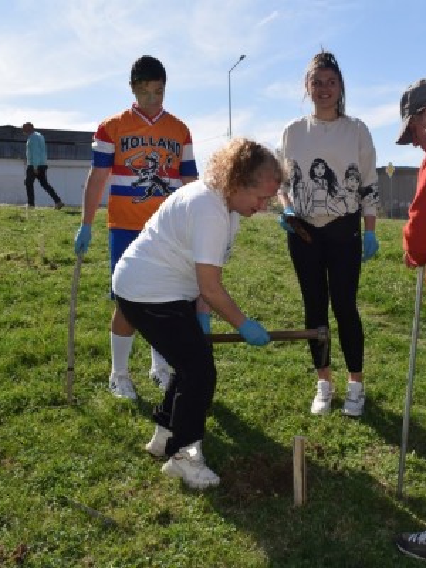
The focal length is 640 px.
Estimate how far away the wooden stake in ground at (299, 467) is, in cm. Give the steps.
Edges: (299, 435), (298, 506)
Real size ≈ 37.3 cm
Apparent size = √((299 - 298)² + (506 - 435)²) = 71 px
Depth = focal length × real size / apparent size = 640 × 37.3 / 71 = 336.2 cm
